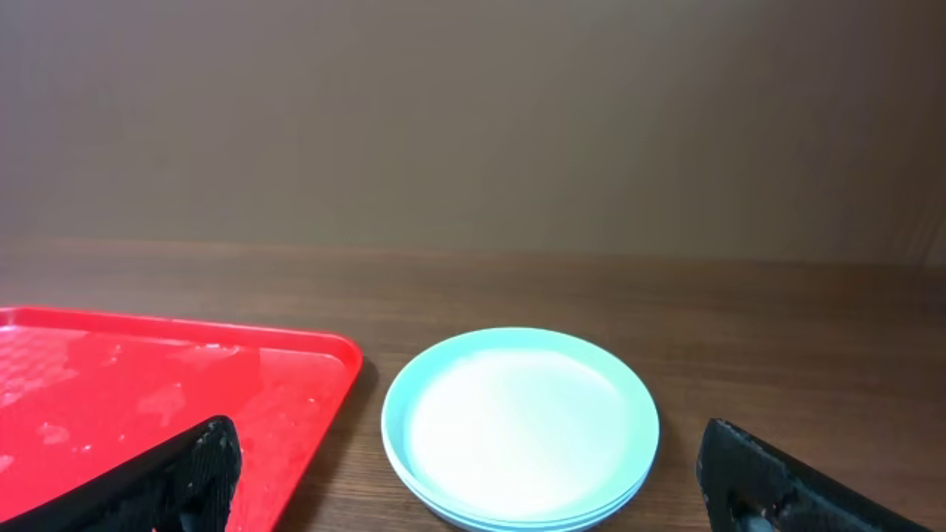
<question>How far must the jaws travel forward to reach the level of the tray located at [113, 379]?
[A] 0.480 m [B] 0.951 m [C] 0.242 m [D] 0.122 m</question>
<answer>[C]</answer>
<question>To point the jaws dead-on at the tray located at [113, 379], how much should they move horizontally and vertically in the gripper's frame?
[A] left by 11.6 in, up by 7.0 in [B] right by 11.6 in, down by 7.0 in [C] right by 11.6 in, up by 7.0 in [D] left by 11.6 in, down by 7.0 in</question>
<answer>[D]</answer>
